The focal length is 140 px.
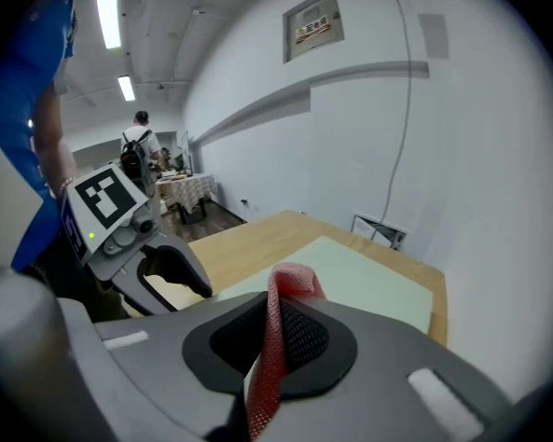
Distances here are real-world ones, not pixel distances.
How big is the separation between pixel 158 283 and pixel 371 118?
3.288 ft

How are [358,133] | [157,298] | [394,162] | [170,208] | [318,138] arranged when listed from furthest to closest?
[170,208], [318,138], [358,133], [394,162], [157,298]

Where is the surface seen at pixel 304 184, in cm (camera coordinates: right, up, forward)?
(21.7, 28.5, 105.9)

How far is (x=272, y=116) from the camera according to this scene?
107.6cm

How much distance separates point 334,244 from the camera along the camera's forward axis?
0.286 m

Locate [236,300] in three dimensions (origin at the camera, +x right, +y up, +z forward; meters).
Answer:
(-0.027, -0.055, 0.088)

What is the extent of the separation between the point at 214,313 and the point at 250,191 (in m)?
1.709

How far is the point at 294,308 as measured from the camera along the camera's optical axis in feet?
0.266

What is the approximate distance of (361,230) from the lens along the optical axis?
71.3 cm

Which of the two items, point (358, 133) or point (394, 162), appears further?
point (358, 133)

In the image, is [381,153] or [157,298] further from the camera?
[381,153]

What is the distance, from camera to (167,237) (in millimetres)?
163

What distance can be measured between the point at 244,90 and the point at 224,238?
143.6 cm

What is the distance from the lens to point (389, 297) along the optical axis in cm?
15.9

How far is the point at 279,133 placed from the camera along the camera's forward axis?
109.1cm

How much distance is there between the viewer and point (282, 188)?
1.268 metres

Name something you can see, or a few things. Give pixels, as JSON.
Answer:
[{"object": "pink cloth", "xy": [271, 352]}]

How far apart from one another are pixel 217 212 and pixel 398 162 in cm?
265.1
